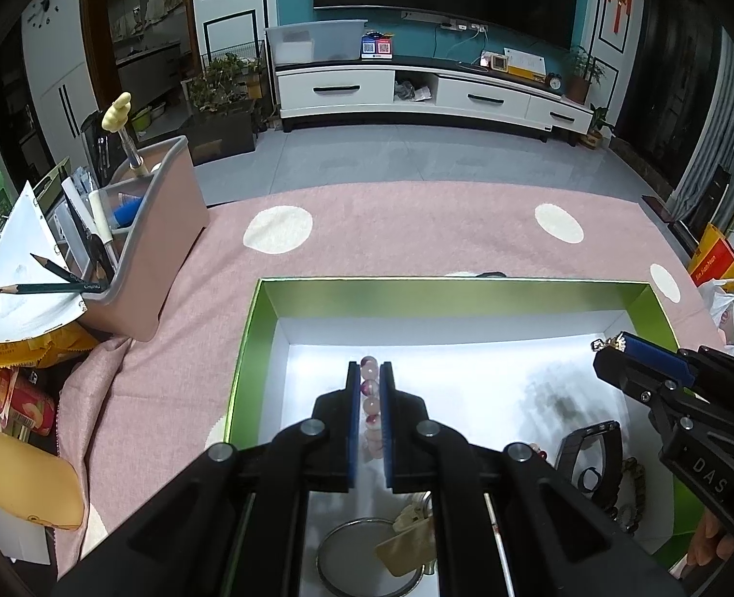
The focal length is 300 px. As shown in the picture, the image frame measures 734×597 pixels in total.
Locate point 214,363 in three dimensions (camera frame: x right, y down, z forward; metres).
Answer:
(-0.112, 0.048, 0.193)

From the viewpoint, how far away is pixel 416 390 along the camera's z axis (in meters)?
0.183

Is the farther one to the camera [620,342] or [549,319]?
[549,319]

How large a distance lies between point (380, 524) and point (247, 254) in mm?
239

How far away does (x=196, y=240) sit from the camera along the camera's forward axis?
0.269 m

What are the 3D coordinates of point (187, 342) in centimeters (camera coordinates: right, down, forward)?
(-14.1, 3.5, 20.2)

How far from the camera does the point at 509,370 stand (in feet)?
0.623

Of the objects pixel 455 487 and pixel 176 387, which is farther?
pixel 176 387

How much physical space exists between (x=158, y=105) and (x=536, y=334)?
11.617ft

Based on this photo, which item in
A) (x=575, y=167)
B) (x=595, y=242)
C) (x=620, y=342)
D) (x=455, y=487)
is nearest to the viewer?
(x=455, y=487)

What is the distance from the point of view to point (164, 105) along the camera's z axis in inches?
81.68

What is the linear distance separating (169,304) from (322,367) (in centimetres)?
15.4

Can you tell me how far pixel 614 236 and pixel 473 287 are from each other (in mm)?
324

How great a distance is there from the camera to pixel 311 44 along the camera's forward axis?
3.401 ft

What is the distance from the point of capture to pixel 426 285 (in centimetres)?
15.0

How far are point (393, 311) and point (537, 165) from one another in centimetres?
163.5

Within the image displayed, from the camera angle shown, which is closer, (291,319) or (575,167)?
(291,319)

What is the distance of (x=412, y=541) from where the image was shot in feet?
0.292

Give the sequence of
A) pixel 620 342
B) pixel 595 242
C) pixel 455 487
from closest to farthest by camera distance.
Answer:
pixel 455 487 < pixel 620 342 < pixel 595 242

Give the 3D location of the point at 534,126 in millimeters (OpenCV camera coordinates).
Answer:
(1064, -1082, 1428)

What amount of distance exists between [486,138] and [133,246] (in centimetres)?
177.9

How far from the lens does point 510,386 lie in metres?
0.183

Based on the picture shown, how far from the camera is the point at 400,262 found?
25.4cm
